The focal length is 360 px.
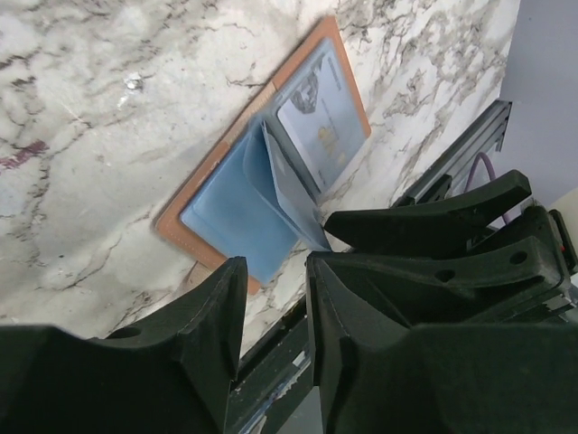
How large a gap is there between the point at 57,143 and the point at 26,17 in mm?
41

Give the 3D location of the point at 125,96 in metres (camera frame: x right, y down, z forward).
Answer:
(-0.069, -0.052, 0.146)

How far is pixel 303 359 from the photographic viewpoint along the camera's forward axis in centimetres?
36.6

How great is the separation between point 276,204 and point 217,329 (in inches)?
5.36

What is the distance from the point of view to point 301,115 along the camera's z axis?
0.729ft

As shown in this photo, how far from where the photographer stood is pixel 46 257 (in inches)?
5.73

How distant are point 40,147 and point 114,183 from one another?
0.031 m

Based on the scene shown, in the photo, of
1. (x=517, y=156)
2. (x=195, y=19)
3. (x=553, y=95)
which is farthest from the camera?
(x=517, y=156)

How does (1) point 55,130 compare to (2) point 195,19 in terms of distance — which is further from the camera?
(2) point 195,19

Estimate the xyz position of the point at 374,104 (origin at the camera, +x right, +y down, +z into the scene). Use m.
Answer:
(0.067, -0.096, 0.289)

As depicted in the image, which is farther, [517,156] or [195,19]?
[517,156]

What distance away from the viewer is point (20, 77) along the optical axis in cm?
11.9

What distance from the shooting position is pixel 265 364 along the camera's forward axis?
1.038ft

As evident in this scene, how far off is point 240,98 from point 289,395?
304 mm

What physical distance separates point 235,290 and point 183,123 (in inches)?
3.50

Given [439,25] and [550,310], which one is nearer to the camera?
[550,310]

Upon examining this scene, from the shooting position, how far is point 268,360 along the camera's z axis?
316mm

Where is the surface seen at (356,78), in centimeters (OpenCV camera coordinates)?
(4.7, -10.4, 25.8)

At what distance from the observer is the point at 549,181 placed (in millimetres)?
606

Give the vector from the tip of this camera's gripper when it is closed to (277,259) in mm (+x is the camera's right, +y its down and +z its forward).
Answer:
(-4, 8, 107)

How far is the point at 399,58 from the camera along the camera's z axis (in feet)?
0.957

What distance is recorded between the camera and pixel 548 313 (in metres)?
0.158

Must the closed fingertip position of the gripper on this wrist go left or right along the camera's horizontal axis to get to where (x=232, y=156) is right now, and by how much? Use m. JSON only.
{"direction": "left", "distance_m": 0.026}

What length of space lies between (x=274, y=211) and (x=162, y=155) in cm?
8.5

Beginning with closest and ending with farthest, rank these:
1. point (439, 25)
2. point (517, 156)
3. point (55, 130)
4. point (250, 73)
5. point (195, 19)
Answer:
point (55, 130)
point (195, 19)
point (250, 73)
point (439, 25)
point (517, 156)

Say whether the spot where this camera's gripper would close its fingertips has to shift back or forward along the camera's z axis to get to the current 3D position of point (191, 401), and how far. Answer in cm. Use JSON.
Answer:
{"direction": "back", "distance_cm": 7.3}

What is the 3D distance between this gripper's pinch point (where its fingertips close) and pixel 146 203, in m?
0.073
